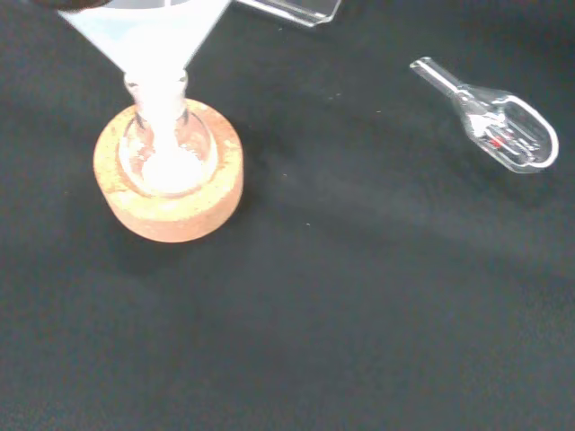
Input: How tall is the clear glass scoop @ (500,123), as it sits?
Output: 0.025 m
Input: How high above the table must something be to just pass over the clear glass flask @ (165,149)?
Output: 0.099 m
